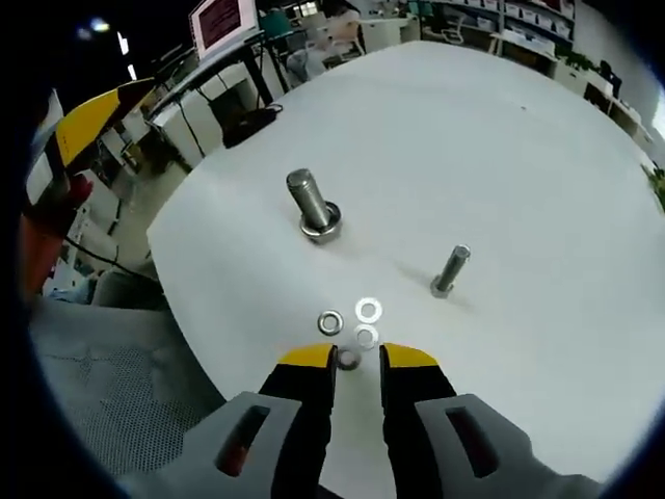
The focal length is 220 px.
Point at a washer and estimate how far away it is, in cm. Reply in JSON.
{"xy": [368, 300], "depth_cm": 16.1}
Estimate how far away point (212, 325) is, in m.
0.17
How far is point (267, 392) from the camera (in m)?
0.06
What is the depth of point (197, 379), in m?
0.15
